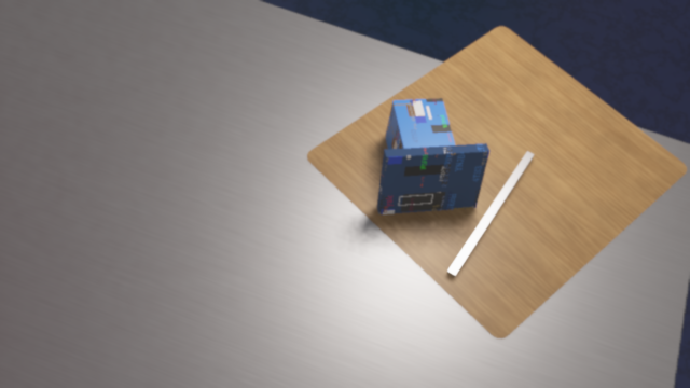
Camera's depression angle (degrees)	55°
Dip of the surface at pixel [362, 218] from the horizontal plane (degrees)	1°
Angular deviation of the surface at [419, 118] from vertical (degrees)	90°
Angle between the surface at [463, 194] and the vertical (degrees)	12°
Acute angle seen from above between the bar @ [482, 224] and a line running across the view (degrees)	58°
